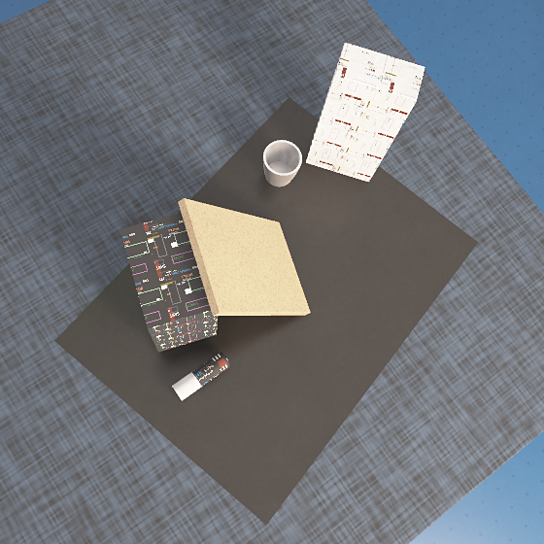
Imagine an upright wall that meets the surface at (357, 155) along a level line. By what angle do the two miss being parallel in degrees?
0
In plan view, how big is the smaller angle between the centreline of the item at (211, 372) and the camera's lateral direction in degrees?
36
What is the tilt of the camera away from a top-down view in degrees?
18
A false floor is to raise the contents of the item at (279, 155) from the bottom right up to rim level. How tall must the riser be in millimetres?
43
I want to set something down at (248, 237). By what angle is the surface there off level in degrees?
52
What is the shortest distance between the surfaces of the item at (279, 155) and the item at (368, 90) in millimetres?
17
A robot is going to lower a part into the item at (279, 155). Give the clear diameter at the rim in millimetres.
44
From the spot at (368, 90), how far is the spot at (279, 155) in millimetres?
192
